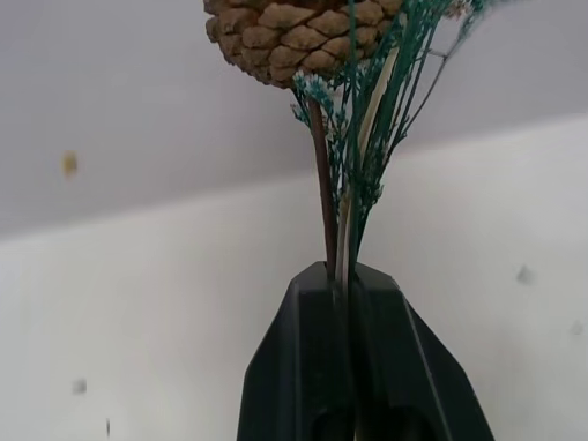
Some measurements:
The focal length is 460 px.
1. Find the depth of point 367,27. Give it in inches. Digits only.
3.7
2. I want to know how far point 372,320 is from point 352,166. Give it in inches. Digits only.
1.3
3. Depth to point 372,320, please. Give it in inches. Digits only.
2.9
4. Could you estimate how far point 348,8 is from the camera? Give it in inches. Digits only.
3.7
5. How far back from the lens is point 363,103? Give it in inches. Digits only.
3.7
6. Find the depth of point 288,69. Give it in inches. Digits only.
3.9
